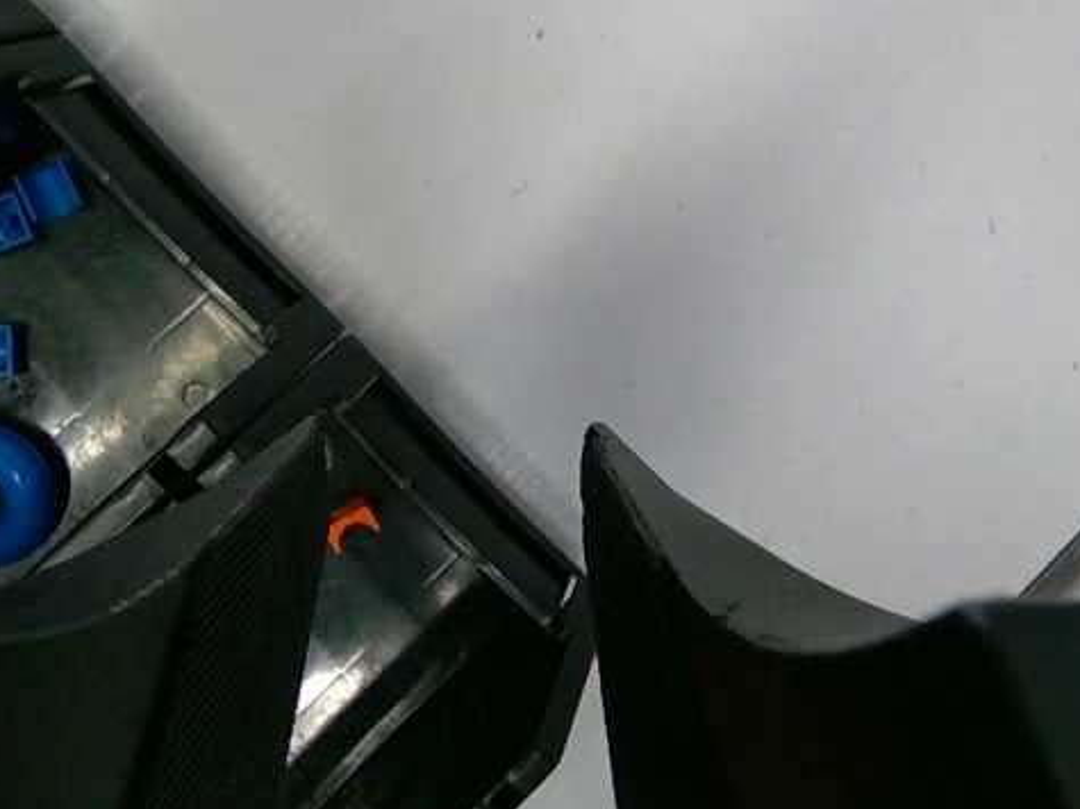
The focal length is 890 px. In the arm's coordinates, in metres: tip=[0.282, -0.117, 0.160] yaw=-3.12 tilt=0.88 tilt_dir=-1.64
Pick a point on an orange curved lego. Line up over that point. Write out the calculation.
Orange curved lego: at (358, 512)
Where the gripper would land: (425, 379)
Gap right in the image ≈ -0.022 m
Gap up in the image ≈ -0.043 m
Image right, in the arm's axes = (cos(yaw), sin(yaw)) = (cos(-3.12), sin(-3.12)) = (-1.000, -0.022)
Image up, in the arm's axes = (-sin(yaw), cos(yaw)) = (0.022, -1.000)
Move = gap right * image right + gap up * image up = -0.022 * (-1.000, -0.022) + (-0.043) * (0.022, -1.000) = (0.021, 0.043) m
New position = tip + move = (0.282, -0.117) + (0.021, 0.043) = (0.303, -0.074) m
Length of the move = sqrt(0.021^2 + 0.043^2) = 0.048 m
Lined up already (within 0.02 m)? 0.048 >= 0.02, so no
